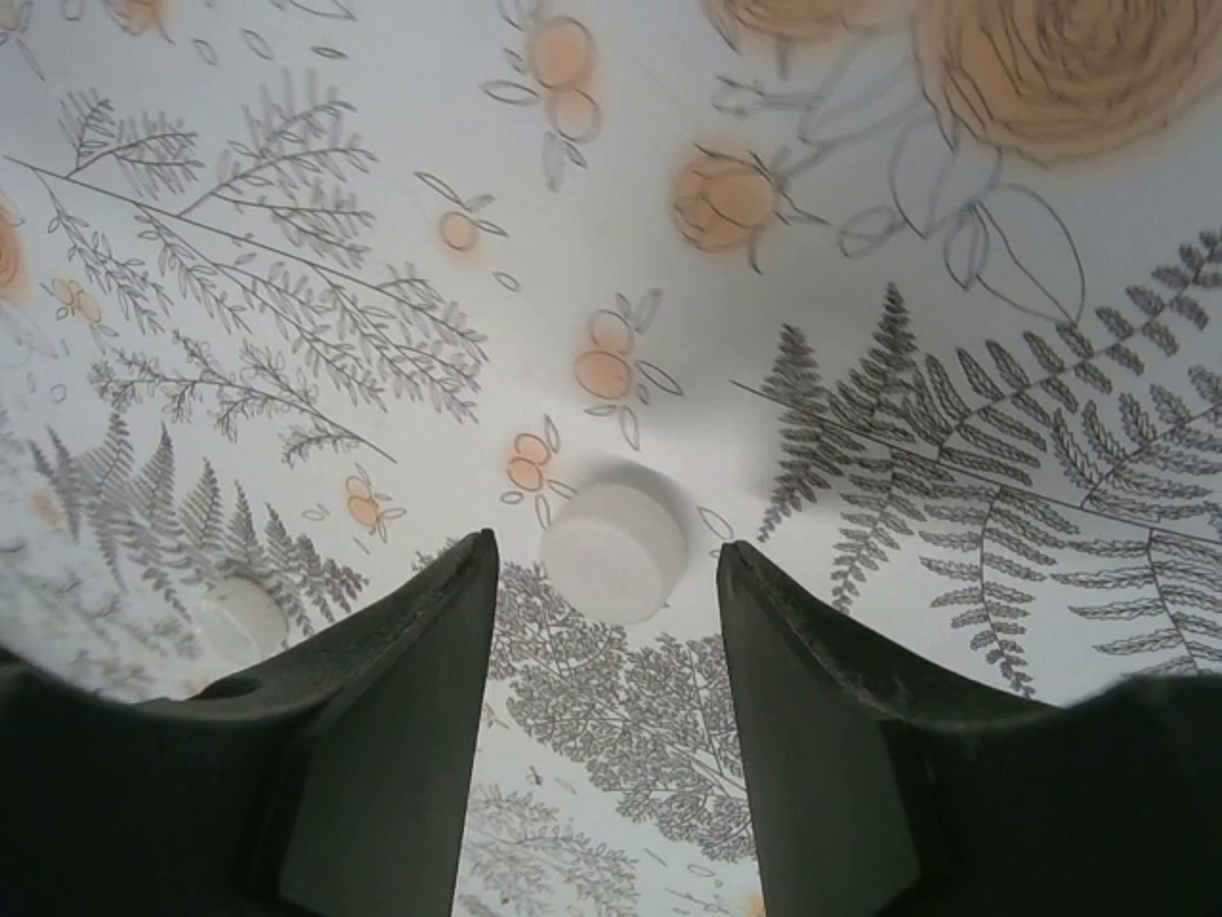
Would a 0.07 m slot accommodate the white cap widthwise? Answer yes or no. Answer: yes
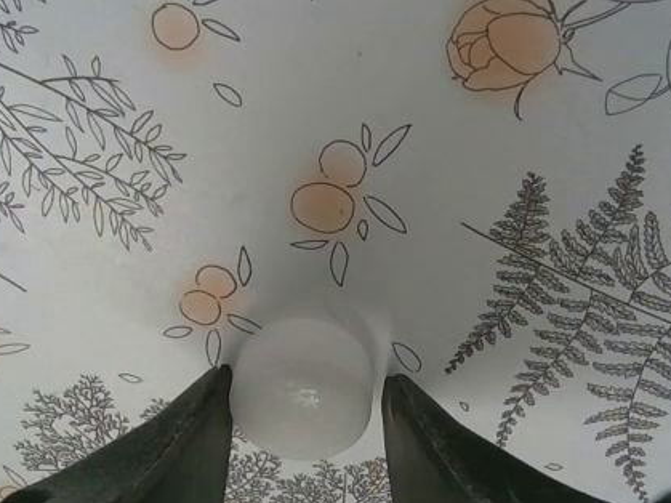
Would a 0.02 m slot accommodate the white bottle cap widthwise? Answer yes or no. Answer: no
